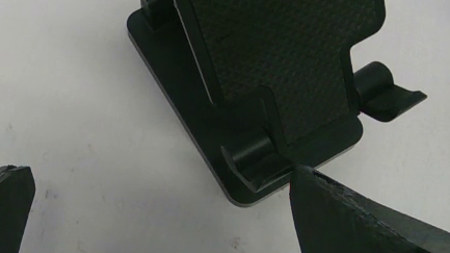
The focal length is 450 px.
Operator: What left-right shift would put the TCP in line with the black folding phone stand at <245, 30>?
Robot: 28 millimeters to the right.
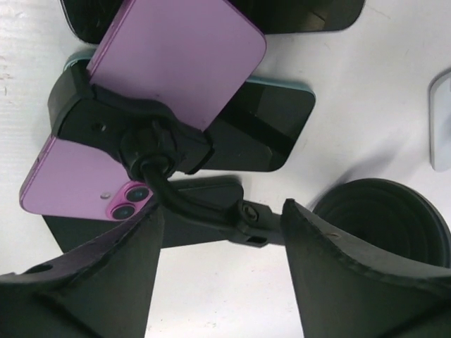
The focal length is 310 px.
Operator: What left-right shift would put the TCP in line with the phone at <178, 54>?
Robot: 19 millimeters to the left.
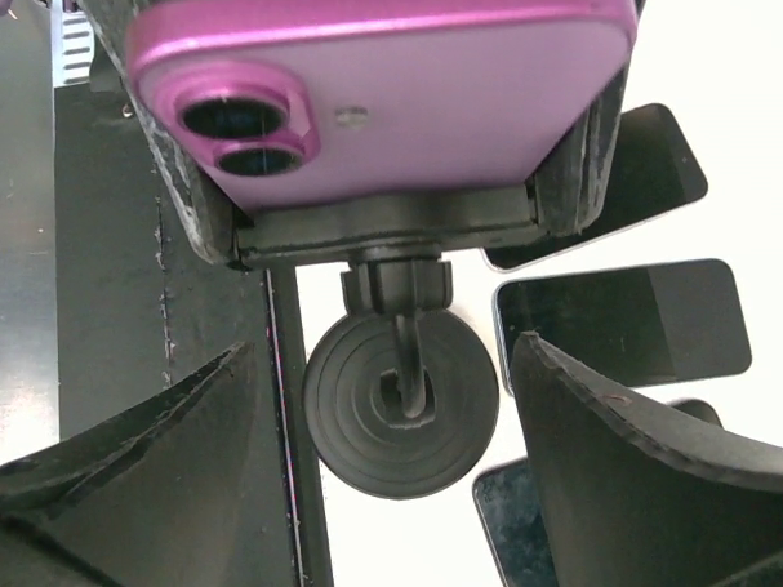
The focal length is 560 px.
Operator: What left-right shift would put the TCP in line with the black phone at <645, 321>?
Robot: 153 millimeters to the right.
